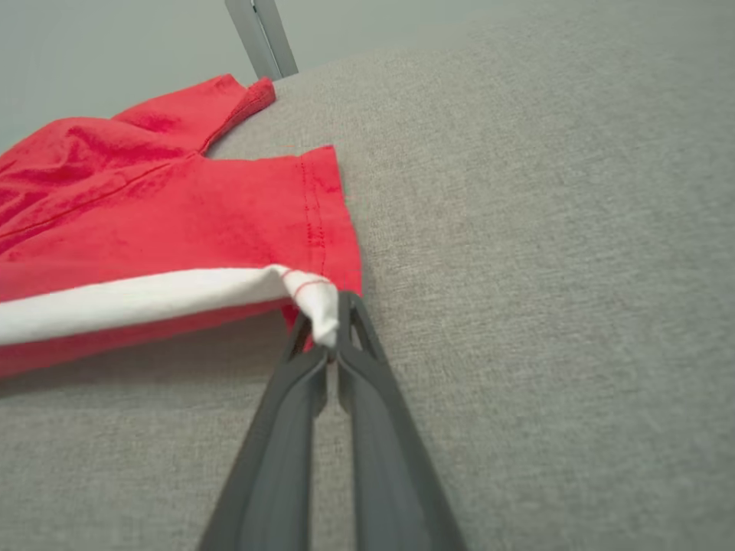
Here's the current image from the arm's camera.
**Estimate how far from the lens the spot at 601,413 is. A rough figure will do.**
11 cm

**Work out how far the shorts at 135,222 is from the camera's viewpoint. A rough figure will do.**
20 cm

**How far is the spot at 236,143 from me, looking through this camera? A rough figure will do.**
25 cm

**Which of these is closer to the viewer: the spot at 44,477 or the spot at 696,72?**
the spot at 44,477

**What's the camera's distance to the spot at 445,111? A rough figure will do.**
22 cm

